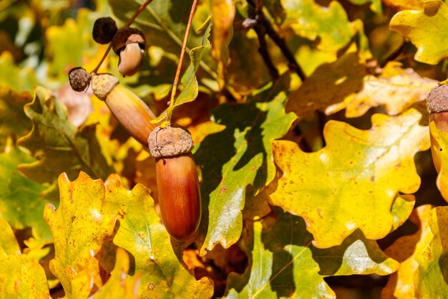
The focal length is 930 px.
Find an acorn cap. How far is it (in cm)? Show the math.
Position in the image: (169, 141)
Opposite edges: (148, 143), (192, 138)
Apparent size = √((192 - 148)² + (143 - 138)²) = 44 px
Actual size ≈ 1.5 cm
Depth = focal length × actual size / apparent size = 930 × 1.5 / 44 = 31.7 cm
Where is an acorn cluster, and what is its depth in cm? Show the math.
Position in the image: (146, 131)
Opposite edges: (96, 21), (195, 232)
Apparent size = √((195 - 96)² + (232 - 21)²) = 233 px
Actual size ≈ 8.0 cm
Depth = focal length × actual size / apparent size = 930 × 8.0 / 233 = 31.9 cm
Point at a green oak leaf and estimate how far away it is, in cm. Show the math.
Position in the image: (239, 160)
Opposite edges: (202, 253), (285, 75)
Apparent size = √((285 - 202)² + (253 - 75)²) = 196 px
Actual size ≈ 7.4 cm
Depth = focal length × actual size / apparent size = 930 × 7.4 / 196 = 35.1 cm
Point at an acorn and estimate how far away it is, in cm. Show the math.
Position in the image: (177, 181)
Opposite edges: (168, 125), (185, 239)
Apparent size = √((185 - 168)² + (239 - 125)²) = 115 px
Actual size ≈ 3.9 cm
Depth = focal length × actual size / apparent size = 930 × 3.9 / 115 = 31.5 cm
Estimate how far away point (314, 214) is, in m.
0.332
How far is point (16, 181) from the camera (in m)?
0.412
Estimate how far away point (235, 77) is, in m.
0.402
